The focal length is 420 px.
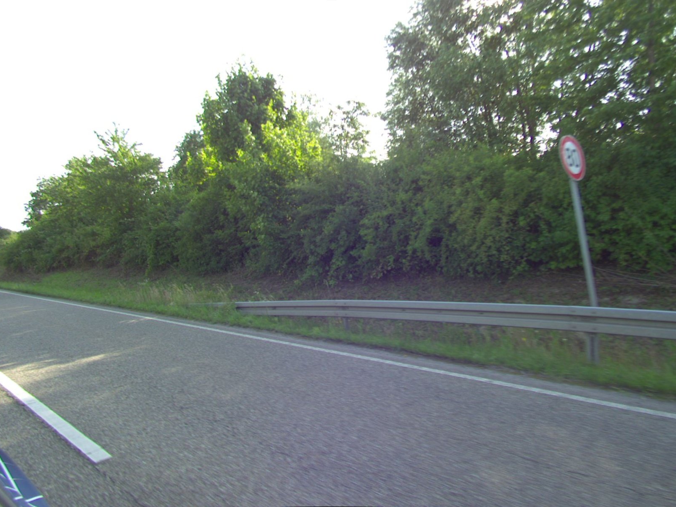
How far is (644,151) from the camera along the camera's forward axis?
8.14 meters

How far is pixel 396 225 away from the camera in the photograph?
39.2 feet

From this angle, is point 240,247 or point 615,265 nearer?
point 615,265

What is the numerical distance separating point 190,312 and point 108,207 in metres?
16.7

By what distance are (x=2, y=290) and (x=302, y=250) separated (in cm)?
1111

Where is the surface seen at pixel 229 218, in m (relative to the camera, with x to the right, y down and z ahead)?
(-4.43, -1.39, 17.13)

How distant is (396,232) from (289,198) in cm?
454

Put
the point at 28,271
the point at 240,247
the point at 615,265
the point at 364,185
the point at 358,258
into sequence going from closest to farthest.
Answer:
the point at 615,265
the point at 364,185
the point at 358,258
the point at 240,247
the point at 28,271

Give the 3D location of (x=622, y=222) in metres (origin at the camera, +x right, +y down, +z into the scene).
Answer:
(5.73, -0.62, 8.53)

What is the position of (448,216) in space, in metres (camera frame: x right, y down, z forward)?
(2.75, -0.89, 10.56)

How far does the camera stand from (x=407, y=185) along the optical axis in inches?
471

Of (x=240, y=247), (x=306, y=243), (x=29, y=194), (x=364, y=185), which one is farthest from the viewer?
(x=29, y=194)

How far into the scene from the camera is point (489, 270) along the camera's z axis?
9792mm

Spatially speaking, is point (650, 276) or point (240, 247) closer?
point (650, 276)

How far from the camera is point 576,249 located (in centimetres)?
891

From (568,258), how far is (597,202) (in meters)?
1.28

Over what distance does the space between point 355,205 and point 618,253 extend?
23.3 feet

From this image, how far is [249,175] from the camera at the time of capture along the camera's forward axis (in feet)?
45.9

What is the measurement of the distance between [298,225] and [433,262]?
460cm

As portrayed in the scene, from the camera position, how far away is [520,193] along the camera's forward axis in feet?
30.6

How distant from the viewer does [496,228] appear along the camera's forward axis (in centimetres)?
928

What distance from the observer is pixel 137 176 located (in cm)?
2469
